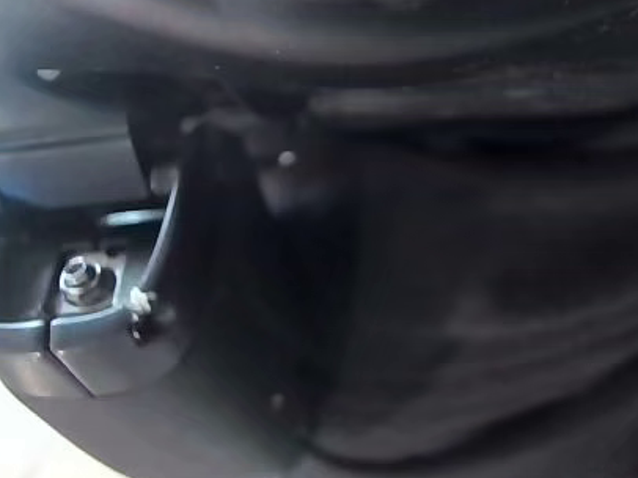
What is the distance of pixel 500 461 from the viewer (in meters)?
0.12

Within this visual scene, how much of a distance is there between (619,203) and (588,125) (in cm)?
1.7

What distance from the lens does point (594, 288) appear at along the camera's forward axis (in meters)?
0.09

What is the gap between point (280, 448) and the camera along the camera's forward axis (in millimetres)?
90

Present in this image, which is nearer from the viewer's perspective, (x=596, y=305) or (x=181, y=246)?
(x=181, y=246)

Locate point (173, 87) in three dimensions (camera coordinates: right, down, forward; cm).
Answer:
(-2.0, -2.1, 6.6)

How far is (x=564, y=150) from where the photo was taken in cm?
8.4

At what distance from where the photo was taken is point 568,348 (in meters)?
0.10

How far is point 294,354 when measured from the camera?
0.09m

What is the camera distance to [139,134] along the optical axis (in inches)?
2.52

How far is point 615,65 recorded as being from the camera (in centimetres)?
6.4

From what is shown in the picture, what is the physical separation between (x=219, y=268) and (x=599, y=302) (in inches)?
2.90

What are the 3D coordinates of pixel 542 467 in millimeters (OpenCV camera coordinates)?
(57, 58, 121)

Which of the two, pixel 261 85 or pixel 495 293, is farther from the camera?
pixel 495 293

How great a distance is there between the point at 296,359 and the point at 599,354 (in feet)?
0.22

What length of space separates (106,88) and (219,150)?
0.67 inches

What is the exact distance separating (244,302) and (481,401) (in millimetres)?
60

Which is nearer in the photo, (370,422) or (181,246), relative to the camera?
(181,246)

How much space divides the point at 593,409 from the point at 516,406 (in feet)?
0.07

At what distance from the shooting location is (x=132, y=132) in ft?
0.21

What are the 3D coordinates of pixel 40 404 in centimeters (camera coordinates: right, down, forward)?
(-4.3, 2.5, 7.2)
